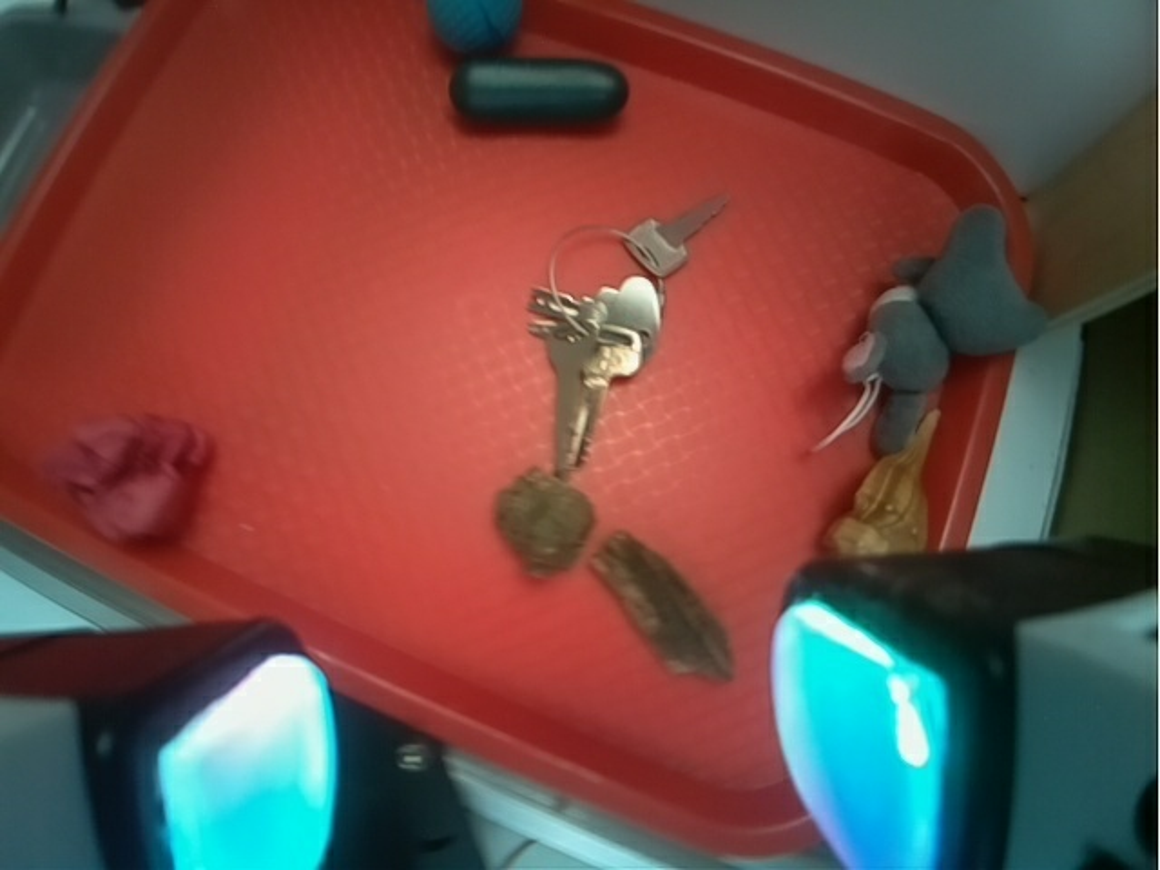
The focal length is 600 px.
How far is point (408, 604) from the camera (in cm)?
22.4
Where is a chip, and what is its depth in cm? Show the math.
Position in the image: (662, 608)
Endpoints: (609, 538), (722, 680)
Apparent size = sqrt((722 - 609)^2 + (680 - 538)^2) = 181 px
Physical size: about 6.3 cm
Depth = focal length * physical size / apparent size = 600 * 6.3 / 181 = 20.9 cm
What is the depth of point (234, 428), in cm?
23.4
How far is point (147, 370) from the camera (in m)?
0.238
